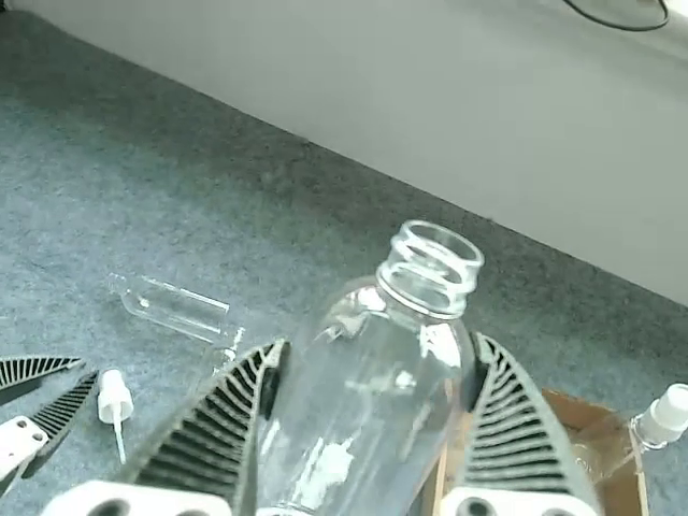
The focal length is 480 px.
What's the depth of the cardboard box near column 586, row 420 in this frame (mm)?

409 mm

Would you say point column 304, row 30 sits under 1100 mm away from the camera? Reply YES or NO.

YES

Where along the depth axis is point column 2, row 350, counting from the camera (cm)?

39.2 cm

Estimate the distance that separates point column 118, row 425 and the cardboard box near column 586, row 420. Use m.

0.372 m

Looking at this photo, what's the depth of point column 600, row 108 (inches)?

16.5 in

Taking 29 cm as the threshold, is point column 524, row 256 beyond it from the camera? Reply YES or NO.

YES

